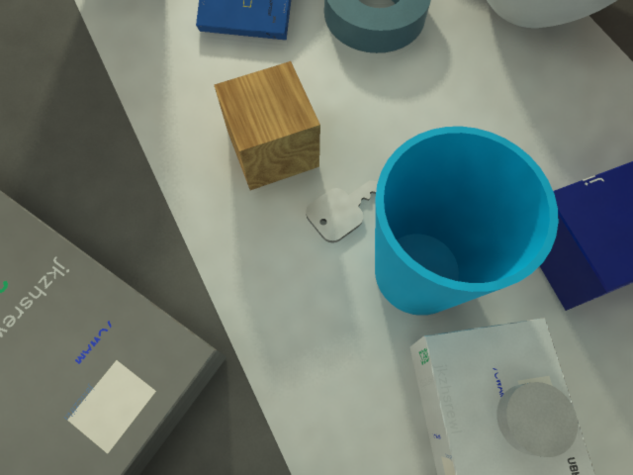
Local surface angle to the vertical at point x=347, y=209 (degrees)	90
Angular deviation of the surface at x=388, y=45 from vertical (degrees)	0
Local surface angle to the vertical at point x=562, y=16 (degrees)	27
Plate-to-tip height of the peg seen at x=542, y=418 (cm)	1
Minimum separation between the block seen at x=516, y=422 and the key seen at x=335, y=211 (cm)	7
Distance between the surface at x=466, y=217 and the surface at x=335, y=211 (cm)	7
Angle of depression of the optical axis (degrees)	69
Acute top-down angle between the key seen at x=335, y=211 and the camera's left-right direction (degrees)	37
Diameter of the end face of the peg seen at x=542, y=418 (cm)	3
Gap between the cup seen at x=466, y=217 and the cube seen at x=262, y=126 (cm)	5
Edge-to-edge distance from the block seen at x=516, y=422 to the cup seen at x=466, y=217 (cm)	1
